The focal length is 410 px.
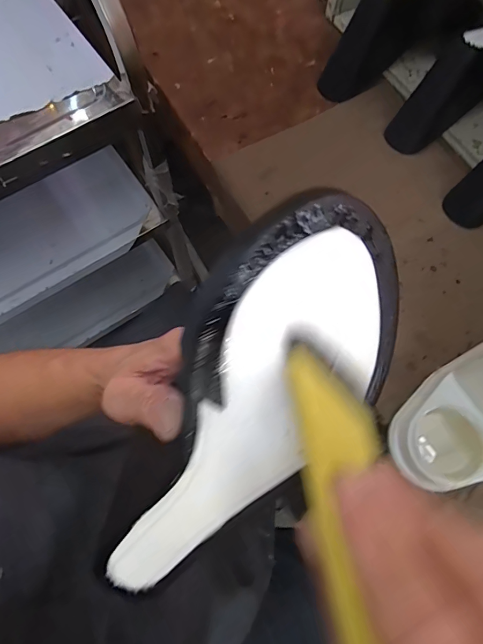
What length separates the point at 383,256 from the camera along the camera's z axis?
16.5 centimetres

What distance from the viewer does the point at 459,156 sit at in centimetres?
54.3

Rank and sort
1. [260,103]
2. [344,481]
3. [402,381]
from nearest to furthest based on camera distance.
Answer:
[344,481], [402,381], [260,103]

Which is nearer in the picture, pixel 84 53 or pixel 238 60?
pixel 84 53

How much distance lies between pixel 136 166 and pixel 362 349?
0.582m

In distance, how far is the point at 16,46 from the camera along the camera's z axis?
555 mm

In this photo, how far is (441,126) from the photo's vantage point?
1.711 feet

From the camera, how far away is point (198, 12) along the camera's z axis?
627 millimetres

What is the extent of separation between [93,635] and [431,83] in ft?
2.019

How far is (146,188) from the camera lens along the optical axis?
0.687 metres

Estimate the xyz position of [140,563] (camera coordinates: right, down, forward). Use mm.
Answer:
(-49, 118, 203)

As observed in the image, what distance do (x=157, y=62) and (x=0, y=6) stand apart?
249mm

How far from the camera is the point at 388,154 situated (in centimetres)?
54.3

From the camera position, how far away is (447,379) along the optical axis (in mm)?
403

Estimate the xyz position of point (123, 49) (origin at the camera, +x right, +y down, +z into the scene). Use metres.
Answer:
(-0.142, -0.329, 0.480)

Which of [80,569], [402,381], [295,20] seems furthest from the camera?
[295,20]

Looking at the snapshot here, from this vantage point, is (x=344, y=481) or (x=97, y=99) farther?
(x=97, y=99)

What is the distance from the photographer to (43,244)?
0.760m

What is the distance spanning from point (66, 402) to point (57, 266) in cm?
50.3

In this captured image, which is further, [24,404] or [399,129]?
[399,129]

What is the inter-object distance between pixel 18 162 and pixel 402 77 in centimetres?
53.2

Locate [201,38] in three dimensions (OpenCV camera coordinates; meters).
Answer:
(-0.061, -0.432, 0.609)

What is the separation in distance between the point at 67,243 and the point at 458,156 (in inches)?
25.94
